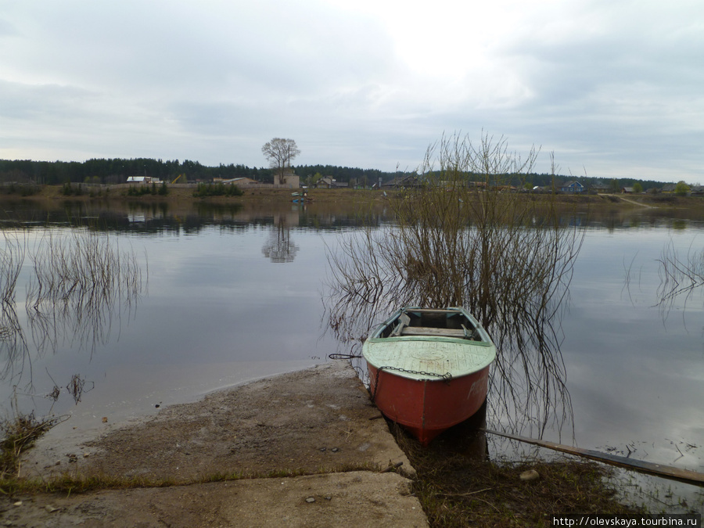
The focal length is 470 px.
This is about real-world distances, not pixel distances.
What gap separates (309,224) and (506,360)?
109ft

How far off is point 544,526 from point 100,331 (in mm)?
10210

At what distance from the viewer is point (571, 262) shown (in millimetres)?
23203

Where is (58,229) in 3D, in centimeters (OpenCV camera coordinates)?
(-1669, -196, 2662)

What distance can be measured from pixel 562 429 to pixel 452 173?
20.9 feet

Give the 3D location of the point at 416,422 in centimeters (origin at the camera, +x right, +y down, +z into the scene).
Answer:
(79, 194, 575)

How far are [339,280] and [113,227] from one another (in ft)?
72.1

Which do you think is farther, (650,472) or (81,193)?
(81,193)

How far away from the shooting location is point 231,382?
26.2 feet

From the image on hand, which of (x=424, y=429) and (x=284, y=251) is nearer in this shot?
(x=424, y=429)

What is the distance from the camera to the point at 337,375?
8305mm

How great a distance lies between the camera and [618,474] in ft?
17.7

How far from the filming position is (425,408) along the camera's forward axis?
5656 millimetres

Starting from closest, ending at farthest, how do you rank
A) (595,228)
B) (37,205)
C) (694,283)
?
(694,283) → (595,228) → (37,205)

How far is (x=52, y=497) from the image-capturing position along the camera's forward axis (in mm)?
4230

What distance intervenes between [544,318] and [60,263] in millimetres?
15482

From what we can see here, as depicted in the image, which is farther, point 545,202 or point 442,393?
point 545,202

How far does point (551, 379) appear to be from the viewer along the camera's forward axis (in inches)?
353

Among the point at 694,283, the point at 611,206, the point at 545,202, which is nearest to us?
the point at 545,202

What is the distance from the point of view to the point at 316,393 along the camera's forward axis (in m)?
7.36

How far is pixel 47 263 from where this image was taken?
55.6 ft

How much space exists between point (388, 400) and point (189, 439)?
2524 mm

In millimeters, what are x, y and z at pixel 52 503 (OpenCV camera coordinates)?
(-2648, 2113, 4137)
